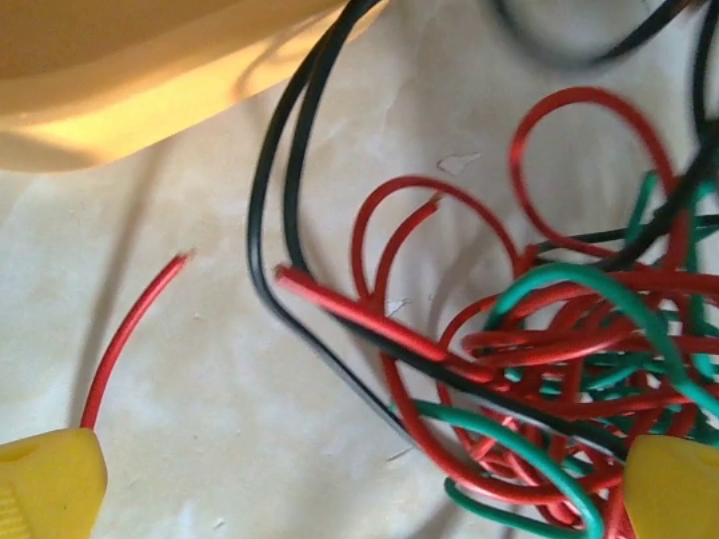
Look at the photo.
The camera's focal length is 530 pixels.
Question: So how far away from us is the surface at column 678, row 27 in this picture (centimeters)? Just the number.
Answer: 20.9

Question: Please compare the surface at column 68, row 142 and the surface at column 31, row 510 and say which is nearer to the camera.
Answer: surface at column 31, row 510

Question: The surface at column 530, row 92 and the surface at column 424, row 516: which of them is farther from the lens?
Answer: surface at column 530, row 92

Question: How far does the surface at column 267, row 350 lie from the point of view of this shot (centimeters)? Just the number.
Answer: 14.3

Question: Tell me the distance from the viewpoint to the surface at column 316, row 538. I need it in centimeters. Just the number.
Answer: 14.1

